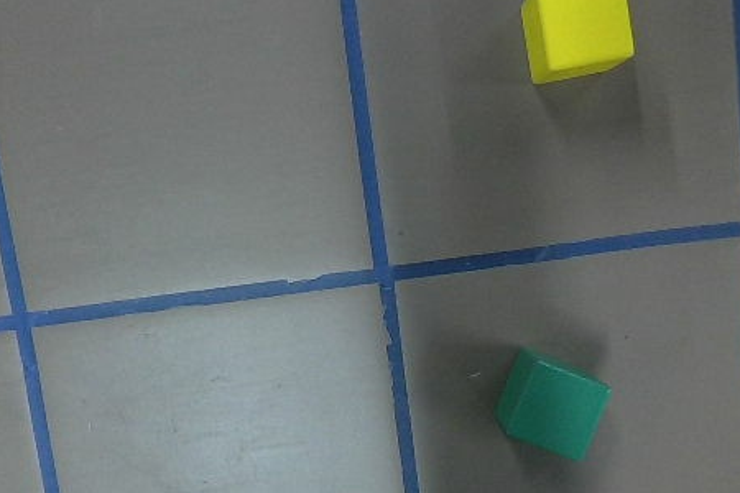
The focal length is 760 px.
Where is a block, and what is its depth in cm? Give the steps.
Location: (576, 17)
Endpoints: (525, 35), (629, 16)
Size in the image = √((629 − 525)² + (35 − 16)²) = 106 px
Physical size ≈ 5.9 cm
Distance from the camera = focal length × physical size / size in the image = 760 × 5.9 / 106 = 42.3 cm
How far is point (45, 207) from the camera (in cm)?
48.9
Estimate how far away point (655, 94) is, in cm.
48.2
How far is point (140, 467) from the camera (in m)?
0.510
